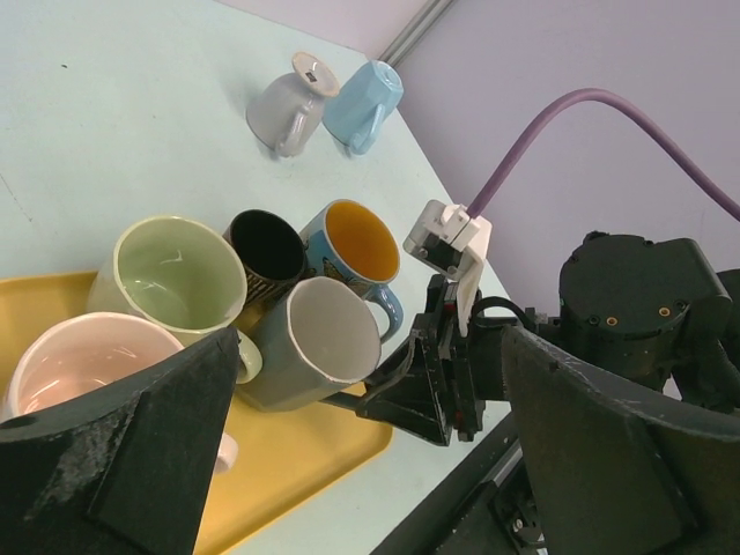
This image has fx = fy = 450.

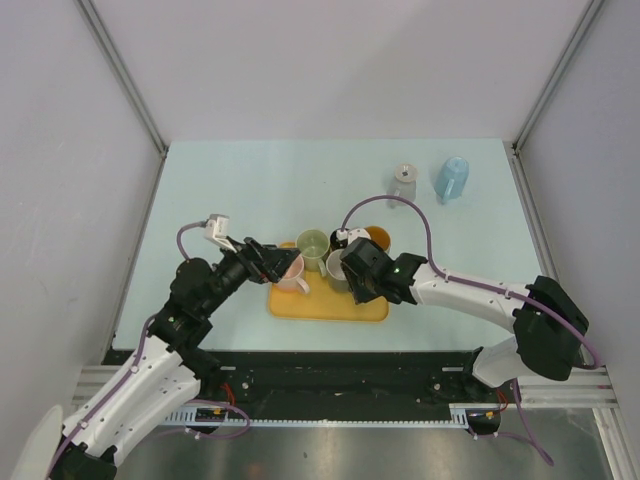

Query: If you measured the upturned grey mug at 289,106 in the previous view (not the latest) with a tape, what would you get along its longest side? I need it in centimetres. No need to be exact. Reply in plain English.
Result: It's about 12 cm long.
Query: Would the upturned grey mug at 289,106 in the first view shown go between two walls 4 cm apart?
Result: No.
